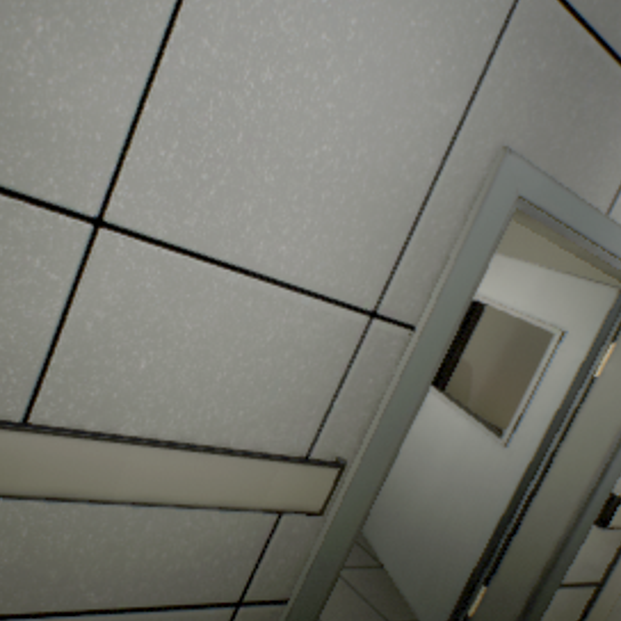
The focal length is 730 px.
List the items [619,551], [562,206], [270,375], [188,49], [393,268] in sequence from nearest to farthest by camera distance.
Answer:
[188,49] < [270,375] < [393,268] < [562,206] < [619,551]

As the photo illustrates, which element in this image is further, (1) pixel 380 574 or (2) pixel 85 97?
(1) pixel 380 574

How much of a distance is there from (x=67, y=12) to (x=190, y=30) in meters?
0.26

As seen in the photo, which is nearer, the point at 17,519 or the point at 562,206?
the point at 17,519

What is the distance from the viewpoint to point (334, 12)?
171cm

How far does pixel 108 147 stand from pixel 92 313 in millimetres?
361

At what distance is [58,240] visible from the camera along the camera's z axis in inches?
57.8

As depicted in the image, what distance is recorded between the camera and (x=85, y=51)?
1380 millimetres

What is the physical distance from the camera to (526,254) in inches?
211

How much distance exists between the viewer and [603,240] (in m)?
2.73

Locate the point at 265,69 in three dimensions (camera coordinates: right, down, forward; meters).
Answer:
(-0.11, -0.53, 1.64)

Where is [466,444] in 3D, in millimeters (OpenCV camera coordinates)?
(866, 770, 4224)

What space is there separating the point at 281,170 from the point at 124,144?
1.37 feet

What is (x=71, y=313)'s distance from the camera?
154 centimetres

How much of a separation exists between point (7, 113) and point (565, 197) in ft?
5.88

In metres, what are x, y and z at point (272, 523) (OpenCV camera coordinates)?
(-0.12, 0.66, 2.21)

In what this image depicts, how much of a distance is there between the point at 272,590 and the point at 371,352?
2.78ft

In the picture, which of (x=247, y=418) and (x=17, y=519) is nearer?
(x=17, y=519)

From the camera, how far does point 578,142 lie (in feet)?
8.12

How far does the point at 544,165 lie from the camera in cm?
241

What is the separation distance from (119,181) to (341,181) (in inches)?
24.1

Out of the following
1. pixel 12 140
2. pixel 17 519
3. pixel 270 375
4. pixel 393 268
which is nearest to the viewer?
pixel 12 140

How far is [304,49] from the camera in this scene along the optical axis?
169 centimetres
